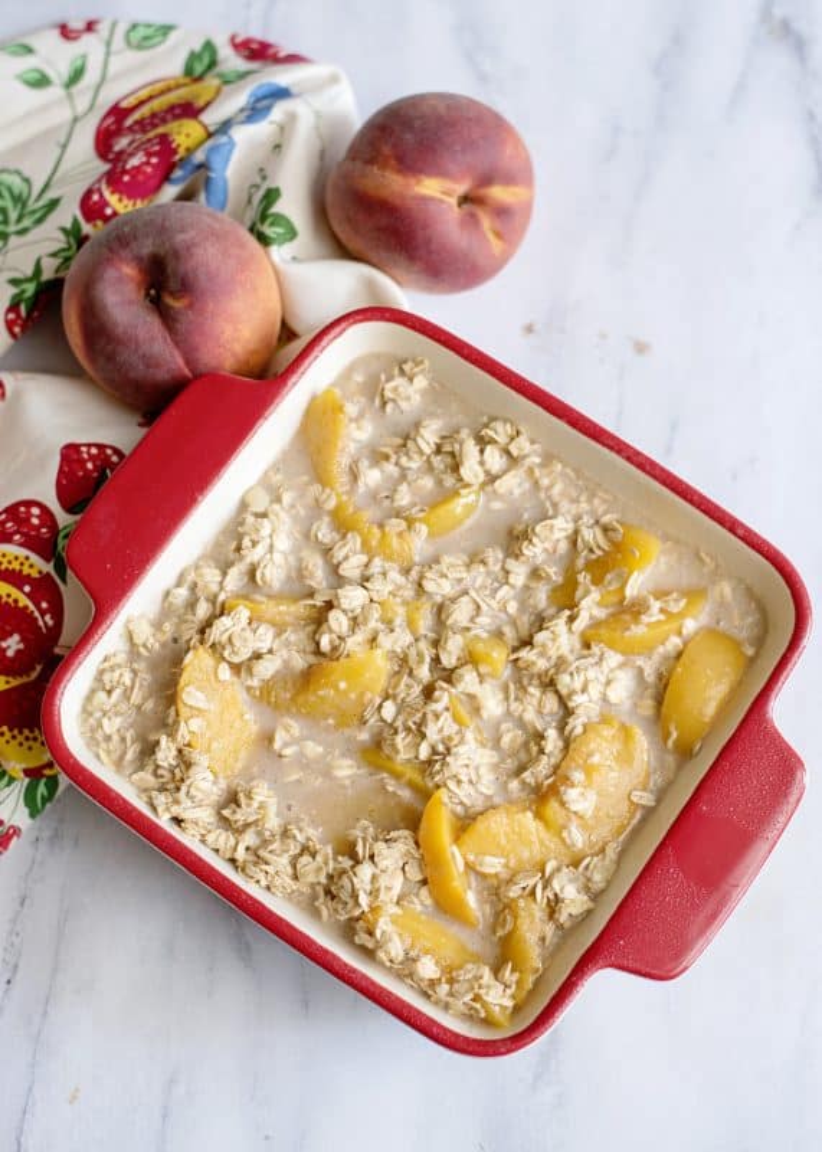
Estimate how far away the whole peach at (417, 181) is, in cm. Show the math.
Endpoints: (325, 193), (535, 193)
True size: about 8.2 cm
Apparent size = 535 - 325 = 210 px
Focal length: about 2130 px
Depth = focal length * true size / apparent size = 2130 * 8.2 / 210 = 83.2 cm
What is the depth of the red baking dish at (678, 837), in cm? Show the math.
Endpoints: (115, 471), (747, 891)
True size: about 27.6 cm
Apparent size = sqrt((747 - 115)^2 + (891 - 471)^2) = 759 px
Depth = focal length * true size / apparent size = 2130 * 27.6 / 759 = 77.5 cm
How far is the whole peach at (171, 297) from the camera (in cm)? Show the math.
Endpoints: (61, 310), (283, 310)
True size: about 8.4 cm
Apparent size = 283 - 61 = 222 px
Depth = focal length * true size / apparent size = 2130 * 8.4 / 222 = 80.6 cm
